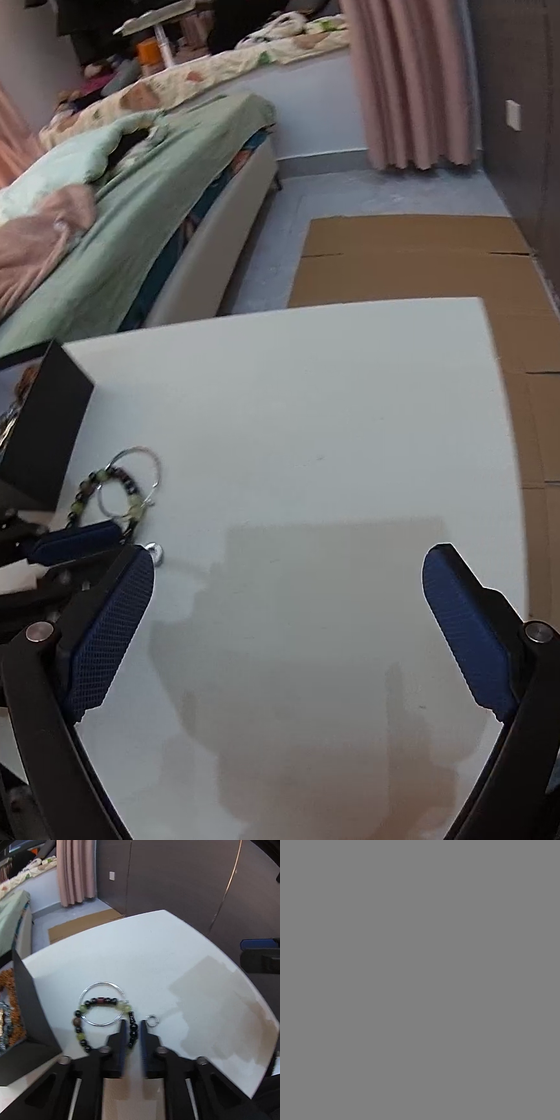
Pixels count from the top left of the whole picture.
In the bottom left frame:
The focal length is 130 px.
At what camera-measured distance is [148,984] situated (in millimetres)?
156

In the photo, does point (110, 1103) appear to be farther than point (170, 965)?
No

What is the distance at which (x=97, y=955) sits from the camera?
17.5cm

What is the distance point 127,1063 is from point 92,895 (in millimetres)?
1668

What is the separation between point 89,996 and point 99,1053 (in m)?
0.079

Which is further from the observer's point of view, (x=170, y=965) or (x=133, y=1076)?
(x=170, y=965)

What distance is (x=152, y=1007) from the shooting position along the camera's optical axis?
139 millimetres

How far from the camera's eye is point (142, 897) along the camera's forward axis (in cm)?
80.0

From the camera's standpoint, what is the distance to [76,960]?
0.166 meters

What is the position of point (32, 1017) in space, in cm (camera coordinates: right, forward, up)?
(-8.4, 7.6, -2.8)

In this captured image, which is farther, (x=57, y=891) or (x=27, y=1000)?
(x=57, y=891)

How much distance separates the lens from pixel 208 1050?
11.4 centimetres

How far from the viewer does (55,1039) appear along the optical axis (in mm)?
99

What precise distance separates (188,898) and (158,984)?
60.6 centimetres

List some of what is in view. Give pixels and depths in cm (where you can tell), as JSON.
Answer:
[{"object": "white table", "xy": [153, 952], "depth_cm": 19.0}, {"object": "open black box", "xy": [30, 1004], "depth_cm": 8.6}, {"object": "dark wall", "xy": [174, 872]}, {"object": "thin silver bangle", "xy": [103, 1004]}, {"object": "small silver ring", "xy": [152, 1020]}]

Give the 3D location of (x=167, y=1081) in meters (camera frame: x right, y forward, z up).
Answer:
(0.015, 0.051, -0.050)

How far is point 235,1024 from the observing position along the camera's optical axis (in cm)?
13.4

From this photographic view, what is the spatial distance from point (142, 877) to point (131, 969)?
0.862 meters
